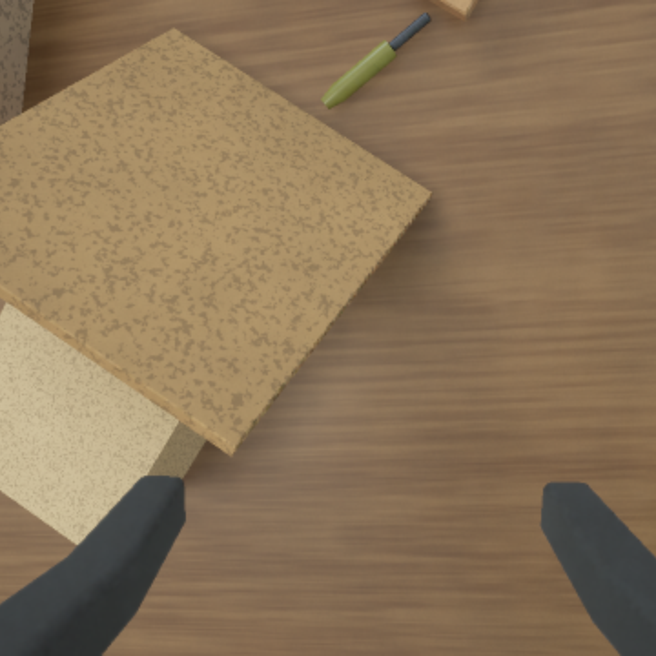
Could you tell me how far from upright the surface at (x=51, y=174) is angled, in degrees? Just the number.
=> 39
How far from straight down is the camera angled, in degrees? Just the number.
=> 14
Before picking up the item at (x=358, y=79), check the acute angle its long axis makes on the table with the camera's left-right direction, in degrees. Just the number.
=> 38
